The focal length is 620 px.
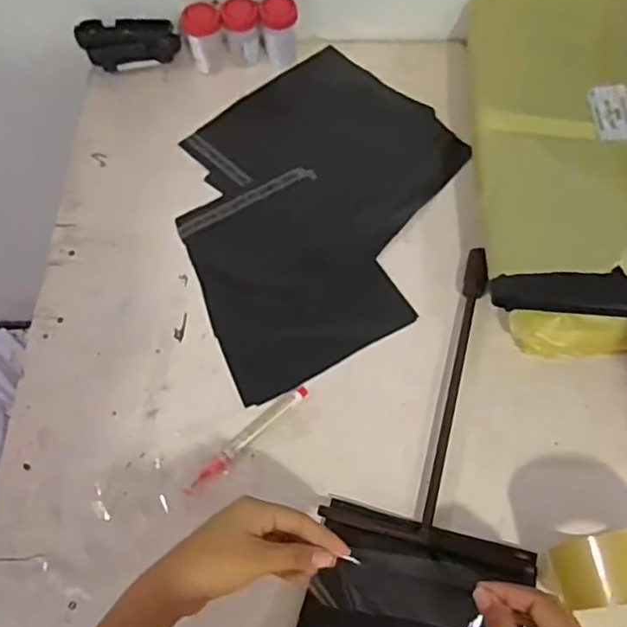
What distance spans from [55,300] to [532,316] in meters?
0.47

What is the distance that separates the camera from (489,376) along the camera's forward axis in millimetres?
583

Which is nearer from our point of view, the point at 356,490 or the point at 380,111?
the point at 356,490

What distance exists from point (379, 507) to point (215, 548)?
0.561ft

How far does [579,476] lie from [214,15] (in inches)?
24.71

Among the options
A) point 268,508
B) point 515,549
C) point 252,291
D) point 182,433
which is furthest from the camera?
point 252,291

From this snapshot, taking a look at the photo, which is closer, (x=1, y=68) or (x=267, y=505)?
(x=267, y=505)

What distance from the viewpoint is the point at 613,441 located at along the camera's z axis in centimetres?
55.1

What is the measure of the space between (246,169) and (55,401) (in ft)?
1.06

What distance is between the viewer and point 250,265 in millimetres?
645

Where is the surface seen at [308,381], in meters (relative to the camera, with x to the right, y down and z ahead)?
(-0.004, 0.066, 0.584)

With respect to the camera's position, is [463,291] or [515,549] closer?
[515,549]

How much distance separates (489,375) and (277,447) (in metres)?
0.21

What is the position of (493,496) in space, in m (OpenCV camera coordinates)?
(0.158, 0.162, 0.528)

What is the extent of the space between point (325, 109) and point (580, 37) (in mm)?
298

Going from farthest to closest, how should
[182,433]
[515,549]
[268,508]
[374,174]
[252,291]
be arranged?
[374,174]
[252,291]
[182,433]
[515,549]
[268,508]

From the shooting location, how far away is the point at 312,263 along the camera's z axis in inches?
25.21

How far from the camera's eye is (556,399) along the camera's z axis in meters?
0.57

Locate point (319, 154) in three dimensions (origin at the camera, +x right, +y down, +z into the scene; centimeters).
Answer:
(0.8, -18.1, 73.0)

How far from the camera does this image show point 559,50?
0.71 metres

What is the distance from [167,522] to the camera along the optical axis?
0.52 m

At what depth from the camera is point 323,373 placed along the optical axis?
1.935 ft

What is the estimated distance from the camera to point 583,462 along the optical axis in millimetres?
541
